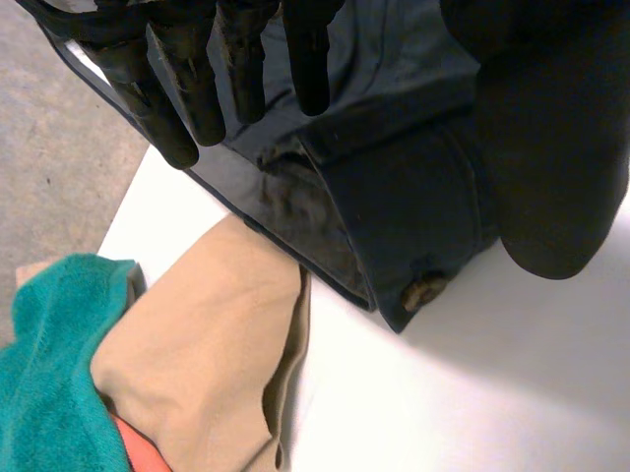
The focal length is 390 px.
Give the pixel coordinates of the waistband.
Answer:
(315, 237)

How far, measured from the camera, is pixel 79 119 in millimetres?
564

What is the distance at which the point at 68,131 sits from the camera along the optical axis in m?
0.56

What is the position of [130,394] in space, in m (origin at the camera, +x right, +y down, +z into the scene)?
(-0.109, 0.091, 0.224)

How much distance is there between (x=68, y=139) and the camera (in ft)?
1.83

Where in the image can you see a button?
(423,291)

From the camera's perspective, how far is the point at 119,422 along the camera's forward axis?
0.22 m

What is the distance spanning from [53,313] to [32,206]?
0.31m

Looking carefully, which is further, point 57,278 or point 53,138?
point 53,138

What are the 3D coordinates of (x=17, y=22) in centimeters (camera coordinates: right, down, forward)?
(-38.5, -28.1, 49.6)

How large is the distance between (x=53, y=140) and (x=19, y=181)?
0.07 meters

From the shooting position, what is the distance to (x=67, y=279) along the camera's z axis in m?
0.34

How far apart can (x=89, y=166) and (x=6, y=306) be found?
0.767ft

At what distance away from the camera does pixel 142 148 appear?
24.48 inches

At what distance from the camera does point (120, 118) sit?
0.60m

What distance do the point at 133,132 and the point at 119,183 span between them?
0.277ft

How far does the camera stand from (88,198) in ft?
1.94

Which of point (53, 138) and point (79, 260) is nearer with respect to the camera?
point (79, 260)
